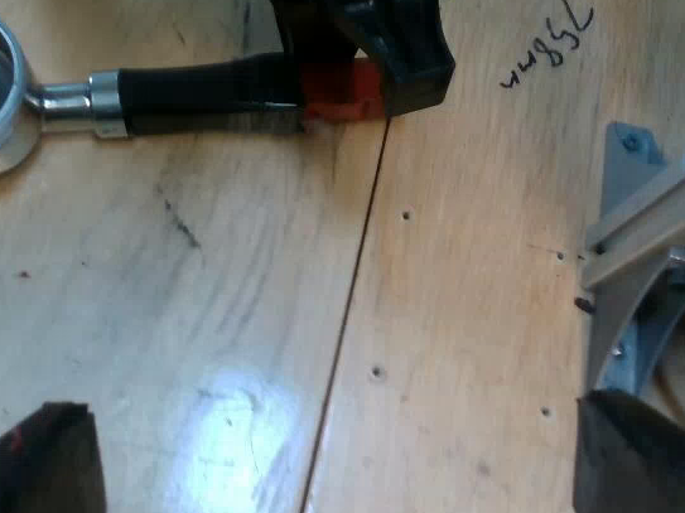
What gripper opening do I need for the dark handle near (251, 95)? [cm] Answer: 2.7 cm
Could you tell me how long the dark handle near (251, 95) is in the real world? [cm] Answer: 7.1 cm
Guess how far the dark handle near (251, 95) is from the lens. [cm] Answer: 30.8 cm
